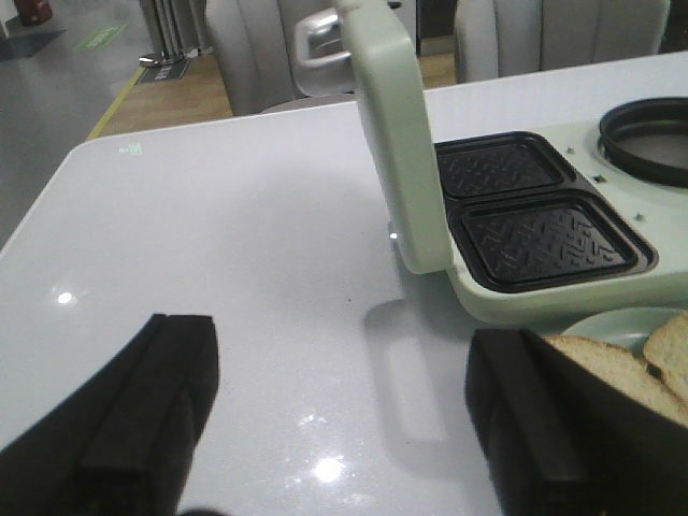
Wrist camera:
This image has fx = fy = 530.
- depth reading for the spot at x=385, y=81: 0.282 m.
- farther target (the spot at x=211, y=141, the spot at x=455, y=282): The spot at x=211, y=141.
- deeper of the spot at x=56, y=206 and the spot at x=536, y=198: The spot at x=56, y=206.
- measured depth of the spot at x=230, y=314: 0.478 m.
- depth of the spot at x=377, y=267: 0.507 m.
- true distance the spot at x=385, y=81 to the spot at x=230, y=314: 0.279 m.
